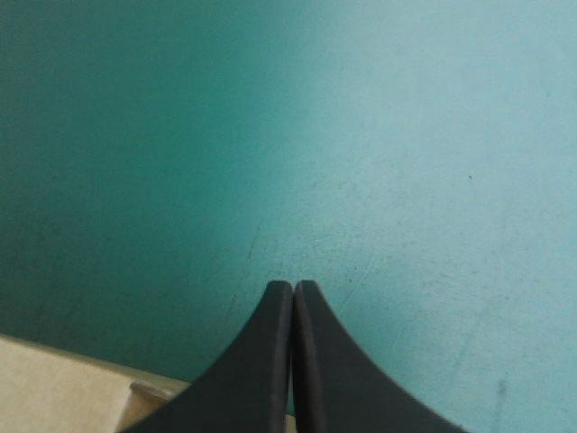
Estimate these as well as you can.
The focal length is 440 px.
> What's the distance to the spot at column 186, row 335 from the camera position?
352mm
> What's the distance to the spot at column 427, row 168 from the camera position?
357mm
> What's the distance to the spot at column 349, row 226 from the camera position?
355mm
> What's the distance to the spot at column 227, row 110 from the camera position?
403mm
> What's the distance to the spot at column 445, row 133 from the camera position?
362mm
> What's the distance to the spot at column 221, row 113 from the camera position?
403mm
